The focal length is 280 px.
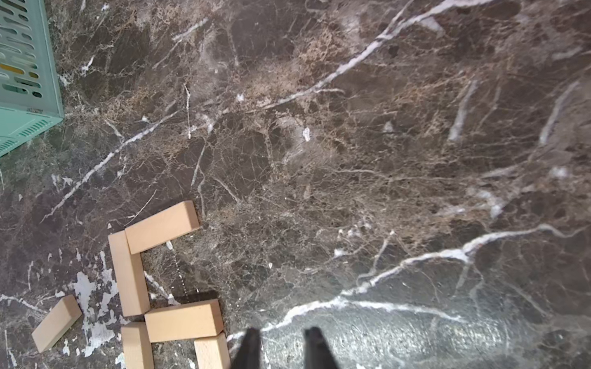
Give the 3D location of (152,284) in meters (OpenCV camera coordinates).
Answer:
(-0.165, 0.107, 0.309)

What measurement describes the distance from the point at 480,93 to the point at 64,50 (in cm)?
47.1

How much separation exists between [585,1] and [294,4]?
20.1cm

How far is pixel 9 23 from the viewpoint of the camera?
0.317 metres

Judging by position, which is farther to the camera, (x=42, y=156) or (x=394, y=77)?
(x=42, y=156)

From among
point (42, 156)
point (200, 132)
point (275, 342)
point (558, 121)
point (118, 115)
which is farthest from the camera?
point (42, 156)

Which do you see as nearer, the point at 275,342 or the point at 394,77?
the point at 394,77

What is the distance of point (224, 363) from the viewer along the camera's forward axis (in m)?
0.269

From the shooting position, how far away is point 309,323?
0.823 ft

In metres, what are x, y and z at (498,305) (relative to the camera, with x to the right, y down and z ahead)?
(0.145, 0.081, 0.207)

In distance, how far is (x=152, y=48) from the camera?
0.301 meters

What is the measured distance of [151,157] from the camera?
30.5 cm

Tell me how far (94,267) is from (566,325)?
46.3cm

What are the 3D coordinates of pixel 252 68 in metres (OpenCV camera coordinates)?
(-0.042, -0.103, 0.263)

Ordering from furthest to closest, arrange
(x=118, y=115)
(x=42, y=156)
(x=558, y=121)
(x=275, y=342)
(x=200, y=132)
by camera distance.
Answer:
(x=42, y=156), (x=118, y=115), (x=200, y=132), (x=275, y=342), (x=558, y=121)

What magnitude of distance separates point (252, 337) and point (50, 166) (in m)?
0.428

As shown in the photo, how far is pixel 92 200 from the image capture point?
13.32 inches

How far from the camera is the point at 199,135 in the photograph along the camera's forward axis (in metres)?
0.284

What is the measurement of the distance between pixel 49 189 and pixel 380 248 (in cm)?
43.4

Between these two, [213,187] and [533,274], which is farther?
[213,187]

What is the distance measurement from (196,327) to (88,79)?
31.1cm

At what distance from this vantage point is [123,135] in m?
0.317

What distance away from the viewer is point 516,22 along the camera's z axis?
200 millimetres
